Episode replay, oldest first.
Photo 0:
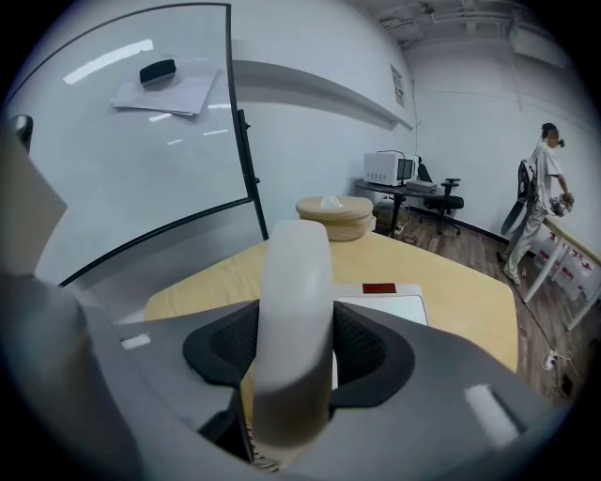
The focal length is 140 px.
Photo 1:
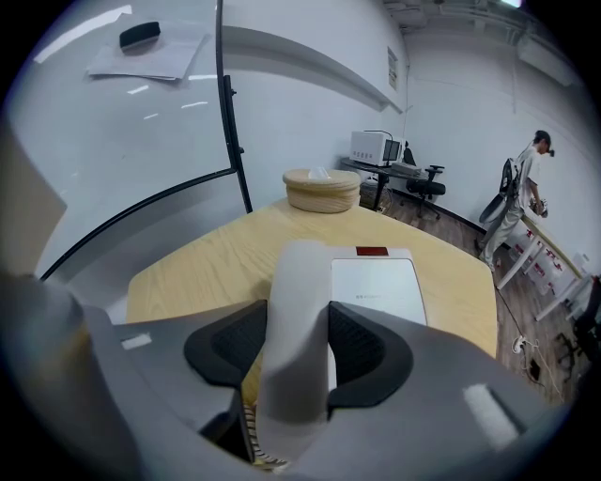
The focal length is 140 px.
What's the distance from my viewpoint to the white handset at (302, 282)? 107 mm.
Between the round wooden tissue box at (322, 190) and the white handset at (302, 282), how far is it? 262 mm.
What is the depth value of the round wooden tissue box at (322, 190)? 320 mm.
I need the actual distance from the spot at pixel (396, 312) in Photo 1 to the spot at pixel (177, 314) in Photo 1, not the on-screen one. 299 mm.
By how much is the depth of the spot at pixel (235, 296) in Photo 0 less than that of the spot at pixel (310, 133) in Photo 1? 676 mm.
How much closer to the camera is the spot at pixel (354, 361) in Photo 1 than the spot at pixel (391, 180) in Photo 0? 857 mm.
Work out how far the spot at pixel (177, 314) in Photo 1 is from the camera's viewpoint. 164 mm.
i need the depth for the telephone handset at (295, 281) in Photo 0 86 mm.
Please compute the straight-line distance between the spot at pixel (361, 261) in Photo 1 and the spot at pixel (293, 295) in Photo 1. 88 mm.
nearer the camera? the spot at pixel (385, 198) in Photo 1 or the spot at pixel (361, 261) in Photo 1 The spot at pixel (361, 261) in Photo 1.
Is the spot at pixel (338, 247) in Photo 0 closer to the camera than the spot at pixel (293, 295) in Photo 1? Nope.
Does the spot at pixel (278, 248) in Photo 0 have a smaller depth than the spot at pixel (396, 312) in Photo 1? Yep.
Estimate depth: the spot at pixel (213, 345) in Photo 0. 46 mm.
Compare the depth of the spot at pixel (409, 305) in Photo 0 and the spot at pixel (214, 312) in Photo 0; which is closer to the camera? The spot at pixel (214, 312) in Photo 0.
